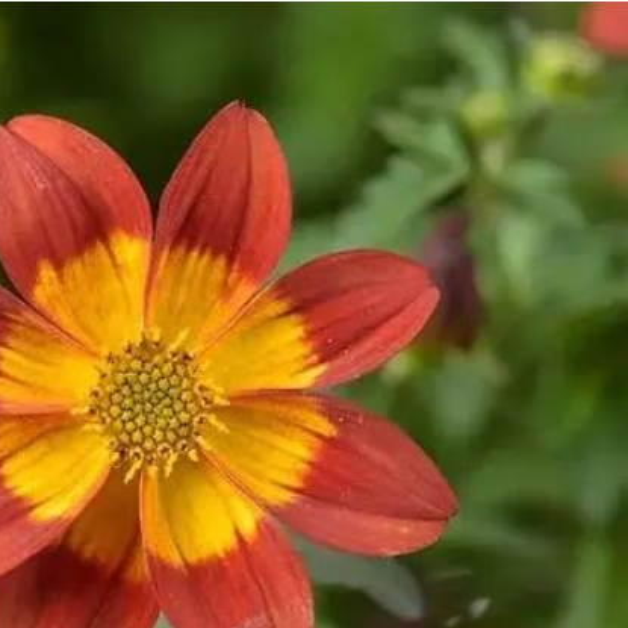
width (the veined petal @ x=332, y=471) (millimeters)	8
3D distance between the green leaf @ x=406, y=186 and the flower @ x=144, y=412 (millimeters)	33
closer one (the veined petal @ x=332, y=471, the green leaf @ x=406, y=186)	veined petal
